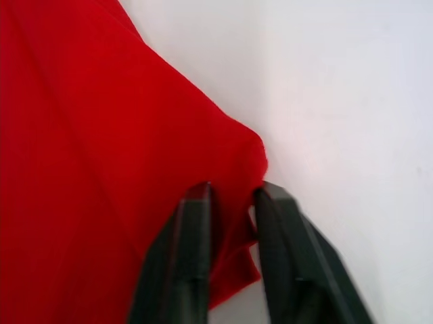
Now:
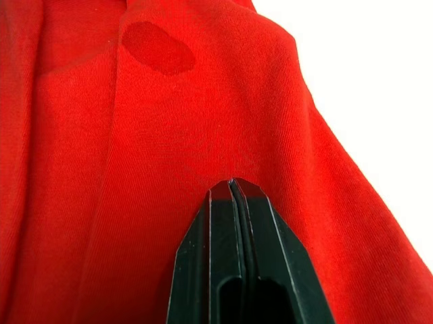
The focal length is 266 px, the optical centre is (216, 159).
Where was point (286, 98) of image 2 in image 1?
[97, 65]
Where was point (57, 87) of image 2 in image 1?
out of view
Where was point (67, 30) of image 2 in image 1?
out of view
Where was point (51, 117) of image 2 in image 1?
out of view
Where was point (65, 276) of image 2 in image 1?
out of view
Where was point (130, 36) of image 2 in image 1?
out of view
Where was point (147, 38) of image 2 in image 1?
out of view
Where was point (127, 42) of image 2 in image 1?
out of view
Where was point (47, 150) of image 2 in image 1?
out of view
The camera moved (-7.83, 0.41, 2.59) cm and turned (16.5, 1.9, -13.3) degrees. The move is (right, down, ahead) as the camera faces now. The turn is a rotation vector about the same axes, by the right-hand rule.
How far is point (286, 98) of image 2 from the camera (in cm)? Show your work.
In image 1: (97, 65)
Lens distortion: small
Corrected for the turn = (97, 65) rotated by (-16.5, -1.9, 13.3) degrees = (110, 120)
Parallax in x = 110 − 286 = -176 px
Pixels from centre = 110 − 216 = -106 px
Depth = (focal length × move right − pixels from centre × move ahead) ÷ parallax = (266 × (-7.83) − (-106) × 2.59) ÷ (-176) = (-2082.78 − (-274.54)) ÷ (-176) = -1808.24 ÷ (-176) = 10.3 cm
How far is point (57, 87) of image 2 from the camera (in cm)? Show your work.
In image 1: out of view, so can't triangulate
Depth ≈ 10.8 cm
